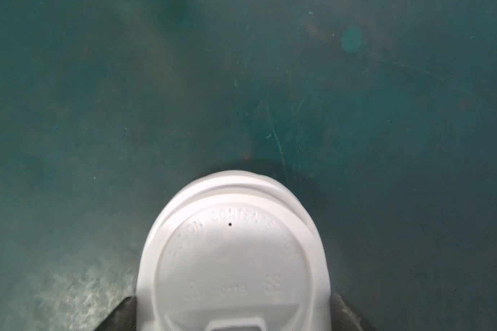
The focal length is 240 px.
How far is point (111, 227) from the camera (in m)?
0.121
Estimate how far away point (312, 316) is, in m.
0.090
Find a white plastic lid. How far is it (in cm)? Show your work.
Pixel: (232, 290)
Edge pixels: (137, 282), (329, 282)
Apparent span = 329 - 137 = 192 px
Real span ≈ 7.4 cm
Distance from the camera = focal length × real span / apparent span = 240 × 7.4 / 192 = 9.2 cm
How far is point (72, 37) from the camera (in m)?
0.133
